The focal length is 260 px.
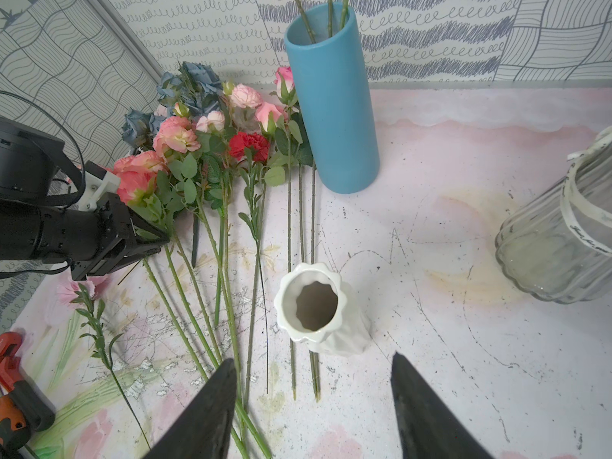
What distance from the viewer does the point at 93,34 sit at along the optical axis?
0.58 metres

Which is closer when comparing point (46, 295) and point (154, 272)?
point (154, 272)

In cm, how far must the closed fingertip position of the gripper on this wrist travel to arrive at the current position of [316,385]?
25.2

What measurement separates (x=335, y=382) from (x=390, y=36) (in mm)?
508

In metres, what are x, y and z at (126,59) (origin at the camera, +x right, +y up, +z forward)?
(-0.457, 0.406, 0.654)

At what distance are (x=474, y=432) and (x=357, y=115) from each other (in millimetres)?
333

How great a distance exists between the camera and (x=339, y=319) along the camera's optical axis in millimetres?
163

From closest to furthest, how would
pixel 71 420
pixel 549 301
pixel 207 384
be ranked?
pixel 207 384 < pixel 549 301 < pixel 71 420

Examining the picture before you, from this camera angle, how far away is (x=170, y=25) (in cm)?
57.3

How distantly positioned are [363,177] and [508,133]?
0.735 feet

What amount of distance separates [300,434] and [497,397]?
21.4 centimetres

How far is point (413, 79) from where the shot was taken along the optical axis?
0.48m

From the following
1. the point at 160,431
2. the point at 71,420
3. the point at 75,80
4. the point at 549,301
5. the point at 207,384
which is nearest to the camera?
the point at 207,384

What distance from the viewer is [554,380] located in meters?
0.25

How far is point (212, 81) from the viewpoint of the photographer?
50.6 cm

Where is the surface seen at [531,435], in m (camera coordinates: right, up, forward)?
(0.215, -0.183, 0.244)

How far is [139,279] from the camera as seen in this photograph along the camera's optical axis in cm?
46.4

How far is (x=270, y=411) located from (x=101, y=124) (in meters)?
0.71

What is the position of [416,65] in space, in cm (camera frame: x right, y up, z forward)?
(20.2, 27.9, 45.9)

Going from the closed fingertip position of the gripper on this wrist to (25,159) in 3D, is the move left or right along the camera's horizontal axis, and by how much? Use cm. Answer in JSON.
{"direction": "left", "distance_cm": 25.4}

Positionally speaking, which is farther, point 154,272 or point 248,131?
point 248,131

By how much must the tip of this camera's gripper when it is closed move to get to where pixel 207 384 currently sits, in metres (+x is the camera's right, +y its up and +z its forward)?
(-0.033, 0.005, -0.016)

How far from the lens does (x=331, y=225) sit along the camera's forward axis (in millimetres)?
397

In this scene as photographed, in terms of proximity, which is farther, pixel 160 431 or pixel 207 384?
pixel 160 431

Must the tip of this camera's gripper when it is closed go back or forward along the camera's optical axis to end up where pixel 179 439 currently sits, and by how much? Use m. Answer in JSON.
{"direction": "back", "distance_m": 0.034}

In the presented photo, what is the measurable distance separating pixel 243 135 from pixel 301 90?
0.19 m

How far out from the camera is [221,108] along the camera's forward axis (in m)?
0.52
